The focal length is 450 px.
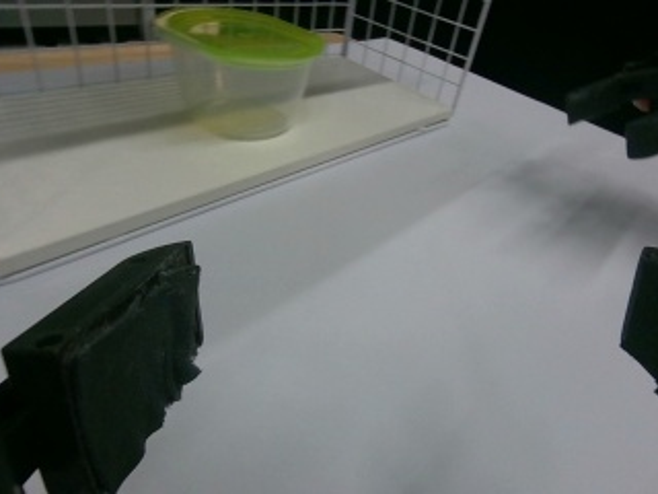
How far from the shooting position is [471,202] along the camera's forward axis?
1.074ft

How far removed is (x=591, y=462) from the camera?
0.175 m

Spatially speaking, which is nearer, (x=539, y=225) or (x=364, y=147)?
(x=539, y=225)

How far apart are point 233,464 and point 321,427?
0.112ft

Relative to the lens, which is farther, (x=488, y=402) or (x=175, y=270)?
(x=488, y=402)

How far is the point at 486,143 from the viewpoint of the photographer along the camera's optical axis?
420 mm

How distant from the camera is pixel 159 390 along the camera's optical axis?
78mm

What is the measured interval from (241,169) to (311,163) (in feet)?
0.183

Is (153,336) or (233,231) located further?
(233,231)

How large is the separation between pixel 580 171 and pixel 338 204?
0.866 ft

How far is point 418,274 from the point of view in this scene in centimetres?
25.2

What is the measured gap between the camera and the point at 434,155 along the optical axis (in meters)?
0.380

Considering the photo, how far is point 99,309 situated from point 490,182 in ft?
1.121

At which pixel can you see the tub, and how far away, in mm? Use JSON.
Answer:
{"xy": [239, 68], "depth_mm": 270}

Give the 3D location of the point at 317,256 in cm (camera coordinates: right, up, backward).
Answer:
(-0.6, -0.5, -25.1)

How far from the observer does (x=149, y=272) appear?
7.8cm

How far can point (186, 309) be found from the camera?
0.085 m

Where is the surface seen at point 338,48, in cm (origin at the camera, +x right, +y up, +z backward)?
(1.3, 24.3, -54.5)
